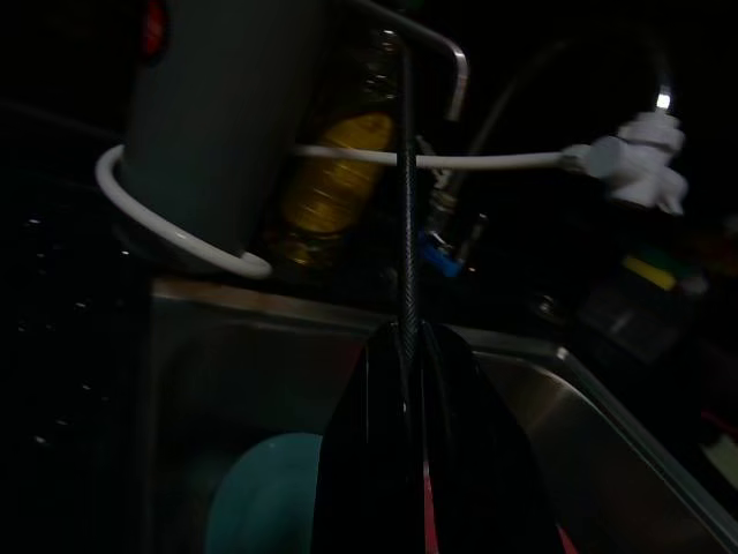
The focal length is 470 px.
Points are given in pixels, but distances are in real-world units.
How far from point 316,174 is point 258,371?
7.21 inches

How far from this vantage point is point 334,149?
39.9cm

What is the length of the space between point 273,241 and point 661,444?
0.472 metres

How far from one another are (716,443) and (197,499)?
1.932 feet

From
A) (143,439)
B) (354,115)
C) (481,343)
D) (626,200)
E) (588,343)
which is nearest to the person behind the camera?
(143,439)

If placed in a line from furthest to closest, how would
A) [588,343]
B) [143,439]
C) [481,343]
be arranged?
[588,343] > [481,343] > [143,439]

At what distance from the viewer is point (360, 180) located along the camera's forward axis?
0.435 metres

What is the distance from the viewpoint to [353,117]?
1.361 feet

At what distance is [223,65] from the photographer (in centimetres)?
29.0

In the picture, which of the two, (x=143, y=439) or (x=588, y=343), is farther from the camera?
(x=588, y=343)

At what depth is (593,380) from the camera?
1.944ft

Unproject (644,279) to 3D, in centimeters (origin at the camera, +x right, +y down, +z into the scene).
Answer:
(38.1, 1.7, 65.4)

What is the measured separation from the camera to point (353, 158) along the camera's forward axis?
40.0cm

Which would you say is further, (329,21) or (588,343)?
(588,343)

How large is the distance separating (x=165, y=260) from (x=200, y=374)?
93 mm

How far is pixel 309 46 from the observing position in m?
0.302

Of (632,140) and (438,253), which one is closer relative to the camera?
(632,140)

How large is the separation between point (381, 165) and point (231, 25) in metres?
0.186

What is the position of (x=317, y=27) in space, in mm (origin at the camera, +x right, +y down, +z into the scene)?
(-33, -150, 296)

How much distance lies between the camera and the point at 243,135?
1.039 ft

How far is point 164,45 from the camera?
0.289 meters

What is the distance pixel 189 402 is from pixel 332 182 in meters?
0.221

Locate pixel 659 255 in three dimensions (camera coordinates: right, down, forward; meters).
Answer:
(0.416, -0.017, 0.678)
